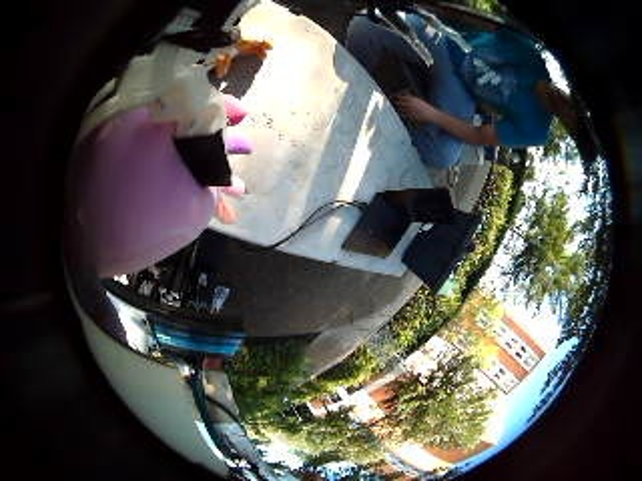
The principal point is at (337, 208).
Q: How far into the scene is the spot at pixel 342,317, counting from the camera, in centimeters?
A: 203 cm.
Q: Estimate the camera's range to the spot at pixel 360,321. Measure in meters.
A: 2.51 m.
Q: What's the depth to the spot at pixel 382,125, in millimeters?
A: 417 mm.
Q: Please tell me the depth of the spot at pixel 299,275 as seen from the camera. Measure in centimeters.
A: 124 cm.
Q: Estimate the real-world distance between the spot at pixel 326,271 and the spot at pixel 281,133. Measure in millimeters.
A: 1265 mm.
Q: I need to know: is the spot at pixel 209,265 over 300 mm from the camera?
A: Yep.
